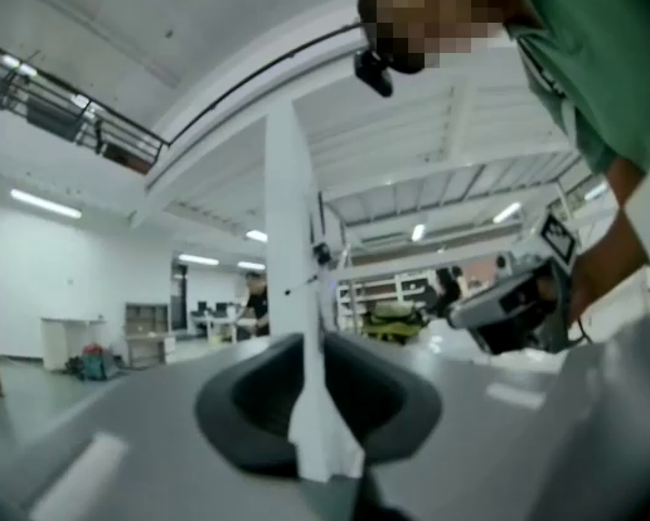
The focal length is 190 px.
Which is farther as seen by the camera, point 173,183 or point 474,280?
point 474,280

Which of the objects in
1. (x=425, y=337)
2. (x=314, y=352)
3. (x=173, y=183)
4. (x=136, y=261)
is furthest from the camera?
(x=136, y=261)

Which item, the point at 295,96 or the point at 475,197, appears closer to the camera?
the point at 295,96

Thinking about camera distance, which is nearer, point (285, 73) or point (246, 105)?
point (285, 73)

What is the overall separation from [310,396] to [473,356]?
720mm

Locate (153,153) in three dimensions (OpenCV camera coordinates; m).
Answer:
(-2.854, -1.729, 2.129)

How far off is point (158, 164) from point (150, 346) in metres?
3.156

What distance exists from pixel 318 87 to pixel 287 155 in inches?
22.95

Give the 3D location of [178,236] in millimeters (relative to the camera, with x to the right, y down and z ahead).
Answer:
(-3505, -510, 3771)

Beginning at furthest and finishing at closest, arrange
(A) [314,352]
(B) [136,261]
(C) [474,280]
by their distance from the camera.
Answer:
(C) [474,280], (B) [136,261], (A) [314,352]

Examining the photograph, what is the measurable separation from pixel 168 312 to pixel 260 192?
3039 mm

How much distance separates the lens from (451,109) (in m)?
1.371

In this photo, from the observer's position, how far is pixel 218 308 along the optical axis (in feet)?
16.861

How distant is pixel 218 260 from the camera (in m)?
5.145

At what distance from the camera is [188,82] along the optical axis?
7.798ft

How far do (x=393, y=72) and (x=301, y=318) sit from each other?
1.586 m

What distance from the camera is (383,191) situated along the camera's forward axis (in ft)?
3.268

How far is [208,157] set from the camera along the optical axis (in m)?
1.430

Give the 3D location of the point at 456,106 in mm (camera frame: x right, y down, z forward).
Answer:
(1281, -1405, 1260)

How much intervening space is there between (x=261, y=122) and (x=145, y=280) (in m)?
3.596

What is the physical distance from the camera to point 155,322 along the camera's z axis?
2.766 meters

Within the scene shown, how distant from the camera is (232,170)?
2.000 meters

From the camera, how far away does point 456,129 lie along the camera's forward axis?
57.80 inches
